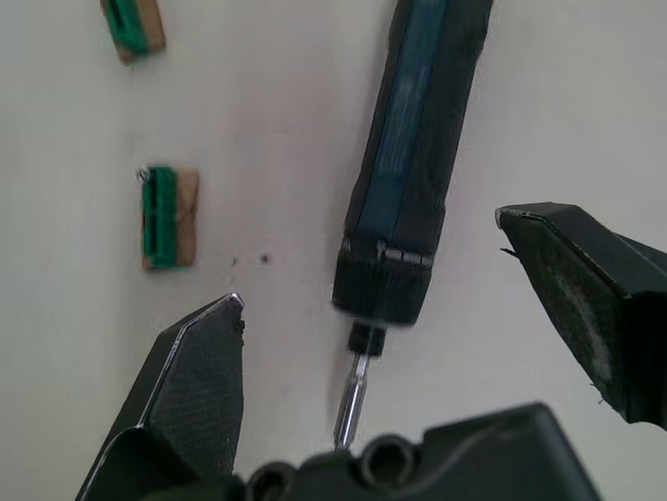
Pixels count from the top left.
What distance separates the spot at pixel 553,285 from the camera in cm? 8.0 centimeters.
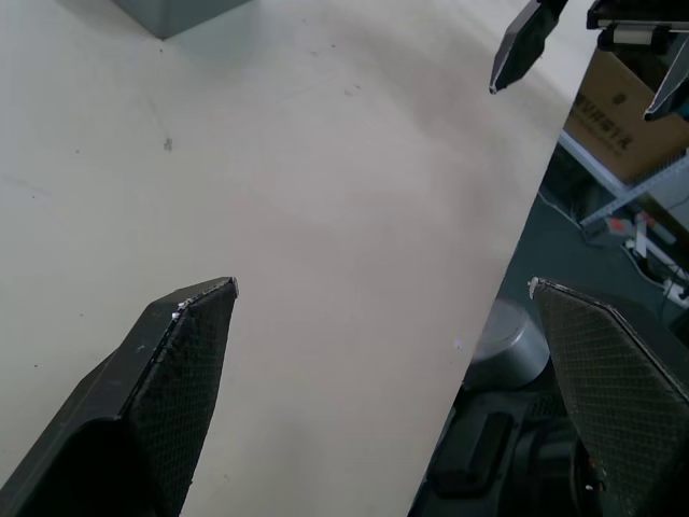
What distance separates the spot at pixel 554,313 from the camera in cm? 9.1 centimeters.
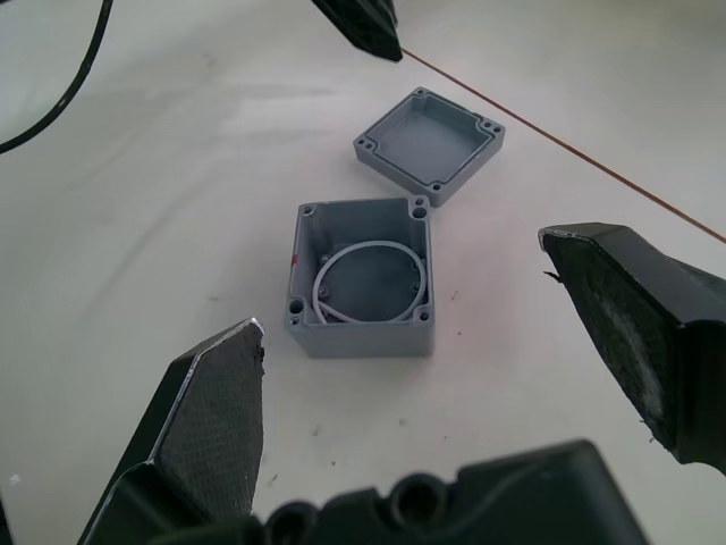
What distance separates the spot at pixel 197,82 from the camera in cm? 34.4 centimeters.
